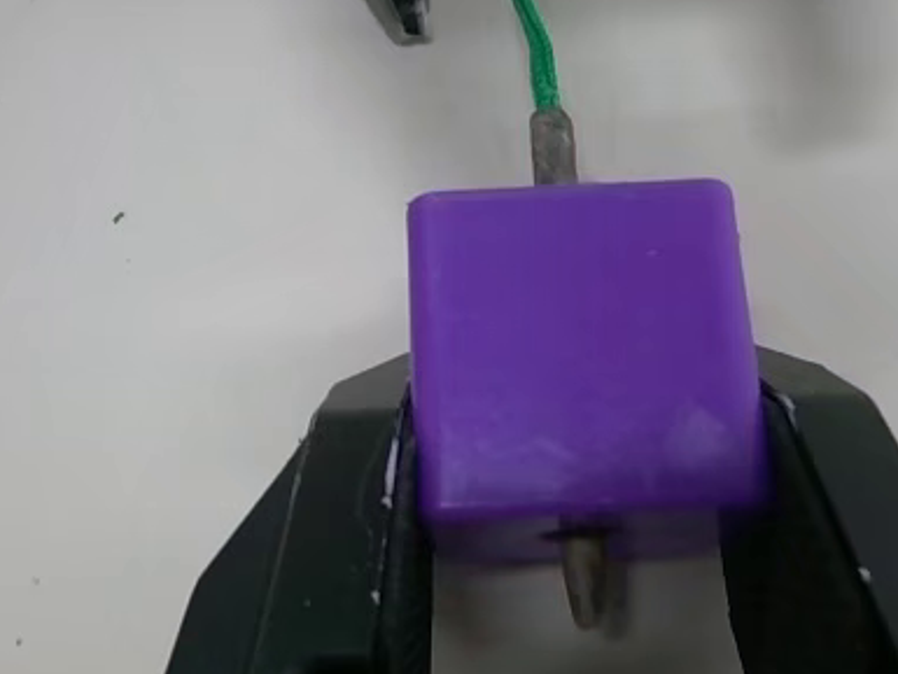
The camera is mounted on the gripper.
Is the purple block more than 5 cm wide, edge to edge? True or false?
false

